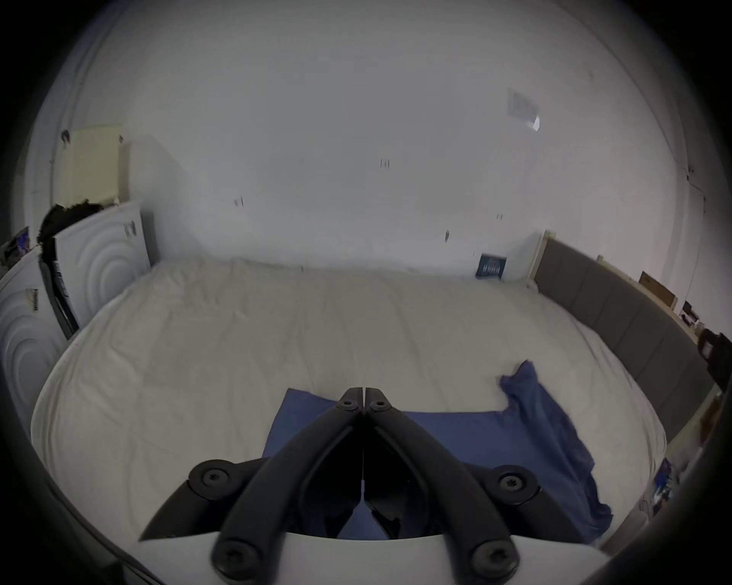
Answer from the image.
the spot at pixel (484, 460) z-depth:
10.0 in
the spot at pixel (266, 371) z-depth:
15.3 in
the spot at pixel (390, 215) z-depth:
36.0 in
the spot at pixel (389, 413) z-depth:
3.3 in
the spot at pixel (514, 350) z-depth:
20.5 in
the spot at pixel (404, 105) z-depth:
26.7 in
